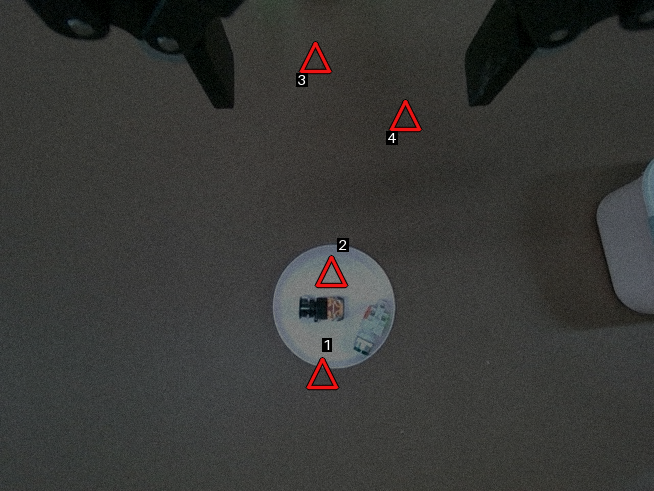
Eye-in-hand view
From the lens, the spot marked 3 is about 68.4 cm away.
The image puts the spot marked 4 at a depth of 66.9 cm.
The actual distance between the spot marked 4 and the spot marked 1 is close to 44.3 cm.
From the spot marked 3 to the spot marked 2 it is 37.3 cm.
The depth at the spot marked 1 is 59.7 cm.
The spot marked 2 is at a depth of 62.1 cm.
